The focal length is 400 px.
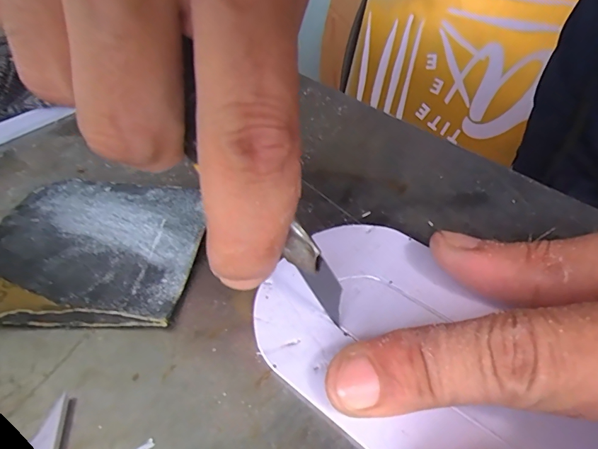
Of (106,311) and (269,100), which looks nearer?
(269,100)

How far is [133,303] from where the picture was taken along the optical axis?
0.121m

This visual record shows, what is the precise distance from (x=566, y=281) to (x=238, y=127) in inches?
3.57

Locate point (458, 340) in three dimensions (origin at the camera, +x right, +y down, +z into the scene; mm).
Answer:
(36, 26, 88)

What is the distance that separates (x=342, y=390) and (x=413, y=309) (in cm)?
3.5

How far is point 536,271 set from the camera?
0.337ft

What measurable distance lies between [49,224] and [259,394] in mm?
96

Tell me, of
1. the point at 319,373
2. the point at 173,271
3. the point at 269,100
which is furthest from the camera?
the point at 173,271

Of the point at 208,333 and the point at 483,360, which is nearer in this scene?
the point at 483,360

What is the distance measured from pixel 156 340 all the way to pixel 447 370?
79 mm

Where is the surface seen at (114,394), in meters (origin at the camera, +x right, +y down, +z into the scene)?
(-0.048, 0.044, 0.105)

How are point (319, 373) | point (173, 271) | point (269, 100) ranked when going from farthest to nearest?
point (173, 271)
point (319, 373)
point (269, 100)

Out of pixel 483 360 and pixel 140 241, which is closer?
pixel 483 360

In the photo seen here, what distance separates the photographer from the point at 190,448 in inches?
3.78

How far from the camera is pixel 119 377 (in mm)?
109

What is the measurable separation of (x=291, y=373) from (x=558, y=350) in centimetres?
6.2

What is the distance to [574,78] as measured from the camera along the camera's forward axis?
0.414 meters

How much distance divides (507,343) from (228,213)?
6.5cm

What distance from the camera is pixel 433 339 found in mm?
91

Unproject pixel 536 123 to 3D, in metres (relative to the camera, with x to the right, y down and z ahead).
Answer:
(0.274, -0.116, 0.445)

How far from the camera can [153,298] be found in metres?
0.122

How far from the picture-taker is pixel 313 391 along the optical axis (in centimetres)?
10.1

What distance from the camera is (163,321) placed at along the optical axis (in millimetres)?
116
